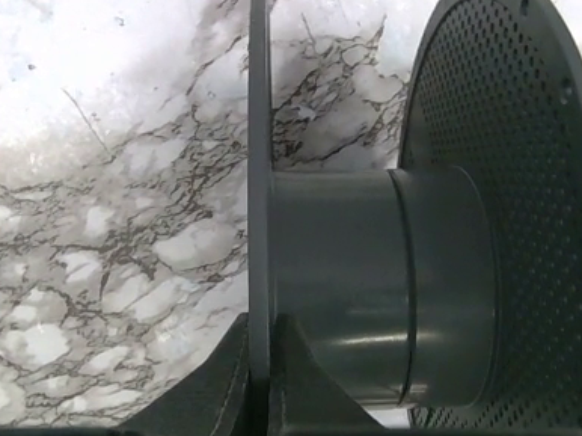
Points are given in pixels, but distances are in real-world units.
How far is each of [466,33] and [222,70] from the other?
0.126 m

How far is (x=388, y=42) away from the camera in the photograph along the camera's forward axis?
0.951 feet

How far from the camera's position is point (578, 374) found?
0.424 ft

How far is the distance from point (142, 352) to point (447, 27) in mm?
211

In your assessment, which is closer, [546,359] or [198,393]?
[198,393]

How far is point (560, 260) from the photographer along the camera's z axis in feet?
0.451

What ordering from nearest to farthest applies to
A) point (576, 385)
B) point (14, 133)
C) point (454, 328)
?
point (576, 385) < point (454, 328) < point (14, 133)

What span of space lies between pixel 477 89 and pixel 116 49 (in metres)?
0.164

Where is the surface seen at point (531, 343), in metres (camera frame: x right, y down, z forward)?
(0.062, 0.032, 0.149)

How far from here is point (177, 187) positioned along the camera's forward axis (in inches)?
11.28

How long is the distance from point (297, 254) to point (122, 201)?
0.463 feet

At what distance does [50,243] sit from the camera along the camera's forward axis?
28.1 centimetres

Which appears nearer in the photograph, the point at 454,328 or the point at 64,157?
the point at 454,328

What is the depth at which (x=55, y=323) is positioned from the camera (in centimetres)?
29.0

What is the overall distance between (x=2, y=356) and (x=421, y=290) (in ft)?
0.728

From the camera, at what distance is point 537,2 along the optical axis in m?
0.145

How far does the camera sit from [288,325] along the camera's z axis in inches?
5.18

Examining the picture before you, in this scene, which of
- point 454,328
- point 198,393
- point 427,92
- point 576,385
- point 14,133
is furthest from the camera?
point 14,133

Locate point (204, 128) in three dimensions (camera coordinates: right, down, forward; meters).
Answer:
(-0.041, -0.042, 0.283)

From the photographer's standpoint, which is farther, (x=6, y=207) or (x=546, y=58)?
(x=6, y=207)

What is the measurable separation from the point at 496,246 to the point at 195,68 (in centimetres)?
16.7

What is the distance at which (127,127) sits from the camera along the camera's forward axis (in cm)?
27.6

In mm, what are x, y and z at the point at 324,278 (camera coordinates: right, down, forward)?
(10, 17, 169)
